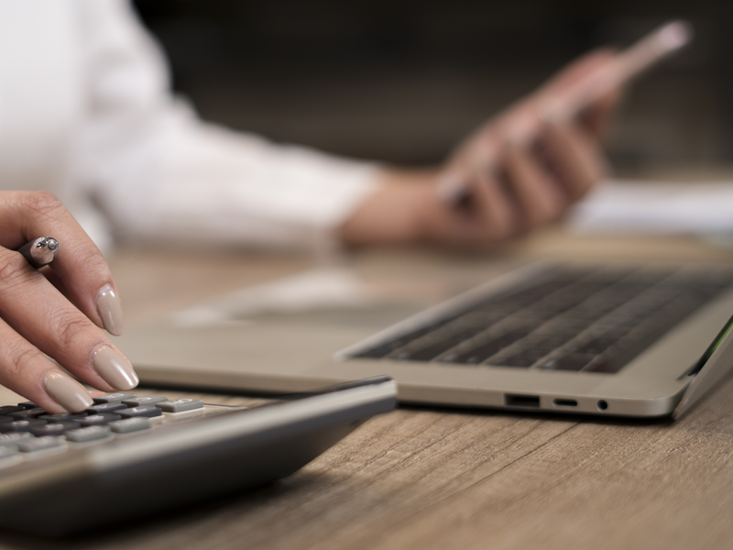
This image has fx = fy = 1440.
Is distance camera to the laptop keyboard at (564, 321) smaller than 10 inches? Yes or no?
no
Give me the range from the camera to the calculator at (95, 456). In inches, please. A rough figure will do.
Approximately 15 inches.
Which is at a greater distance from the camera, point (567, 108) or point (103, 187)?
That's point (103, 187).
